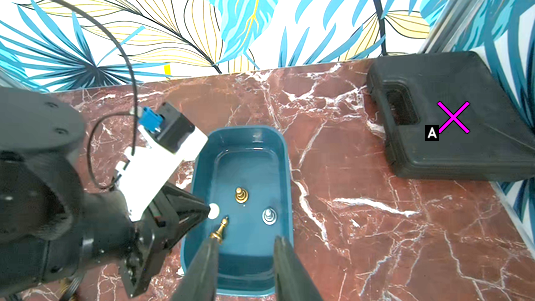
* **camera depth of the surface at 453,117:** 35 cm.
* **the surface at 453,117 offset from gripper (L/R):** 34 cm right.
